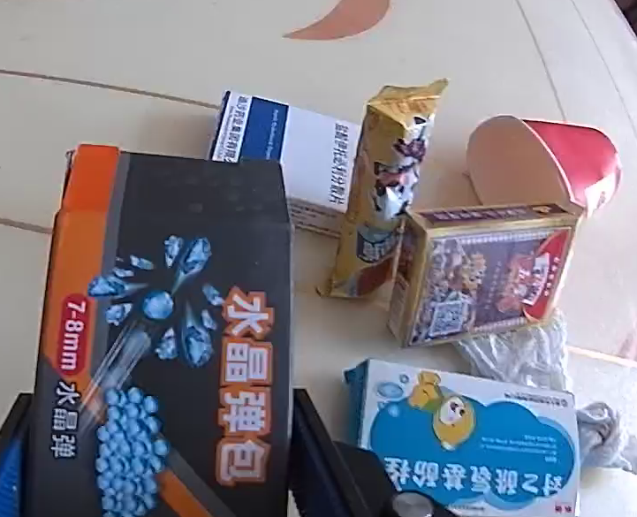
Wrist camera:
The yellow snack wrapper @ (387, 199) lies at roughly 21.7 cm from the camera.
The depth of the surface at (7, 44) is 27.9 cm.
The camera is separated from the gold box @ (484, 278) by 23.6 cm.
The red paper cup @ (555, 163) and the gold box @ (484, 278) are 8.1 cm apart.
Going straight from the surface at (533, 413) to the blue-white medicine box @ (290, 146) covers 17.1 cm.
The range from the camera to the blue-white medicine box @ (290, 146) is 26.6 cm.
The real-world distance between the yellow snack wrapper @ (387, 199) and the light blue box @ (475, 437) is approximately 10.5 cm.
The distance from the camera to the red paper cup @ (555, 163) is 26.3 cm.
